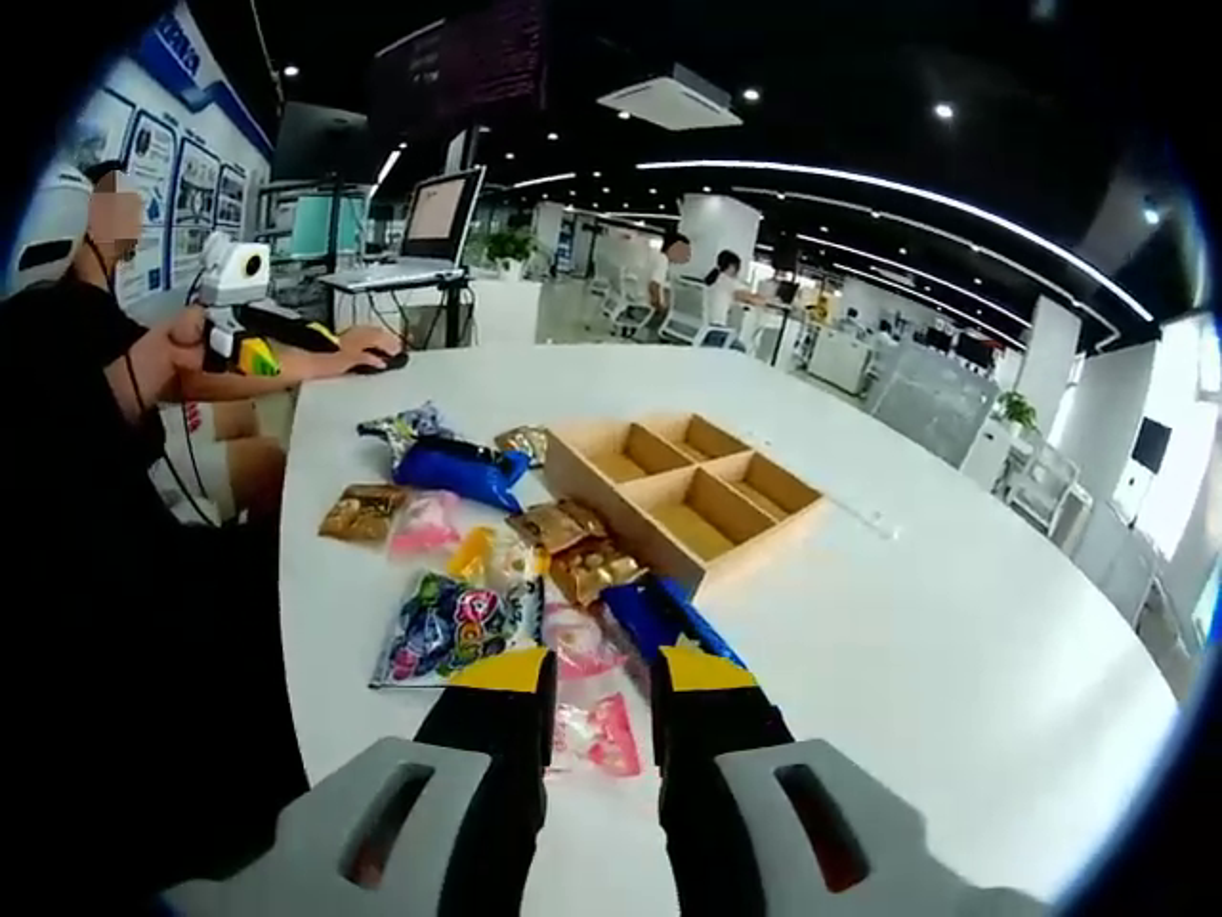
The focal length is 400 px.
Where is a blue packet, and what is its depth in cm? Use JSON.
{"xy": [468, 469], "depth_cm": 31.7}
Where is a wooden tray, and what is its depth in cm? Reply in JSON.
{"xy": [694, 501], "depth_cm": 37.2}
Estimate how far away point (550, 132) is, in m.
3.650
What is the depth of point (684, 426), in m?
0.485
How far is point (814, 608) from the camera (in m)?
0.283
